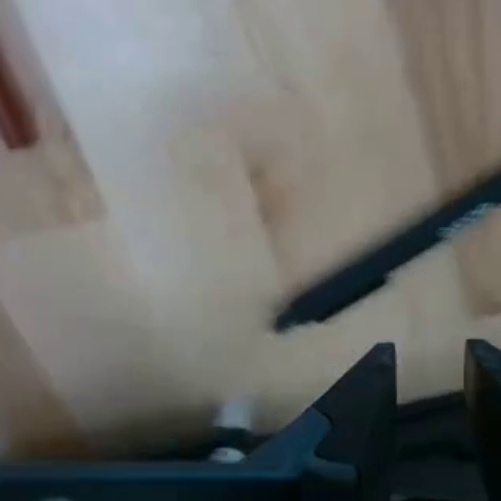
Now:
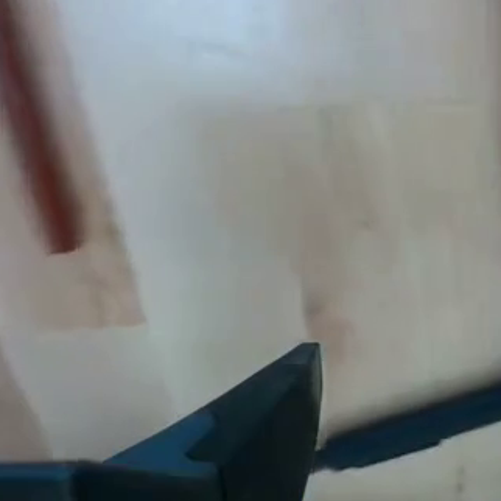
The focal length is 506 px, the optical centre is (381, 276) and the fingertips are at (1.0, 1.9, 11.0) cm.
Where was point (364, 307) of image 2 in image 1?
[297, 167]
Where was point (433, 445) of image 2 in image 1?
[381, 284]
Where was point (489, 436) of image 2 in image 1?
[430, 265]
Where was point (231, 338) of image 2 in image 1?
[187, 216]
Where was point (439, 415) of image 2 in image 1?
[381, 253]
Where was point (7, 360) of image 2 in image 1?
out of view
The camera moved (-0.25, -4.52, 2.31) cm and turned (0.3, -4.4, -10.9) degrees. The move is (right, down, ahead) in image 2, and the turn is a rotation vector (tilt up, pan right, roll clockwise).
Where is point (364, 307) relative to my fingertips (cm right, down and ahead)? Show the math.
Same point in image 1: (297, 167)
Lens distortion: small
Without the rotation = (297, 167) rotated by (-0.3, 4.4, 10.9) degrees = (358, 161)
Parallax in y = 161 - 307 = -146 px
Pixels from centre = 161 - 276 = -115 px
Depth = (focal length * move down - pixels from centre * move ahead) / parallax = (506 * (-4.52) - (-115) * 2.31) / (-146) = (-2287.12 - (-265.65)) / (-146) = -2021.47 / (-146) = 13.8 cm
Right of the camera = (x - centre x) * depth / focal length = (364 - 381) * 13.8 / 506 = -0.5 cm
Down from the camera = (y - centre y) * depth / focal length = (307 - 276) * 13.8 / 506 = 0.8 cm
From the fingertips = (right, down, depth) - fingertips = (-0.5, 0.8, 13.8) - (1.0, 1.9, 11.0) = (-1.5, -1.1, 2.8) cm
Between the fingers? no
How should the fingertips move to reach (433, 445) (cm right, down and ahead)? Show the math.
Same point in image 1: (381, 284)
Lens distortion: small
Without the rotation = (381, 284) rotated by (-0.3, 4.4, 10.9) degrees = (418, 290)
Parallax in y = 290 - 445 = -155 px
Pixels from centre = 290 - 276 = 14 px
Depth = (focal length * move down - pixels from centre * move ahead) / parallax = (506 * (-4.52) - 14 * 2.31) / (-155) = (-2287.12 - 32.34) / (-155) = -2319.46 / (-155) = 15.0 cm
Right of the camera = (x - centre x) * depth / focal length = (433 - 381) * 15.0 / 506 = 1.5 cm
Down from the camera = (y - centre y) * depth / focal length = (445 - 276) * 15.0 / 506 = 5.0 cm
From the fingertips = (right, down, depth) - fingertips = (1.5, 5.0, 15.0) - (1.0, 1.9, 11.0) = (0.5, 3.1, 4.0) cm
Between the fingers? no
